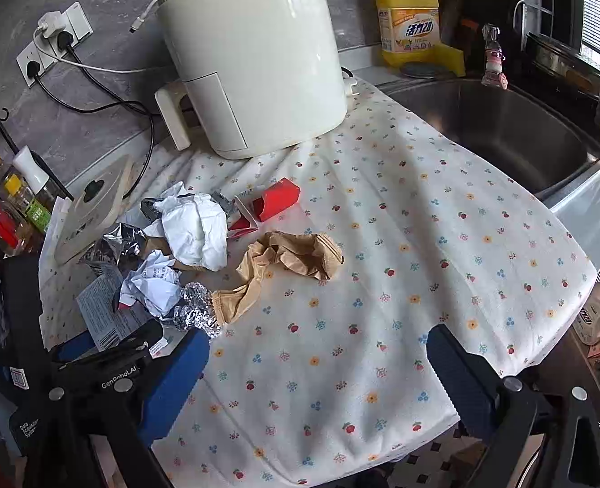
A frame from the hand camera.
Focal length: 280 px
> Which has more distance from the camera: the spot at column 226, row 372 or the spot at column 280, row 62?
the spot at column 280, row 62
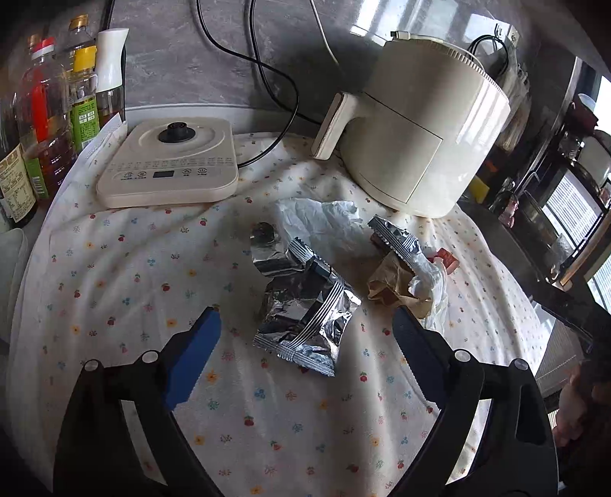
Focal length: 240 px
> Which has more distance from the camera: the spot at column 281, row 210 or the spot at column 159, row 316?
the spot at column 281, row 210
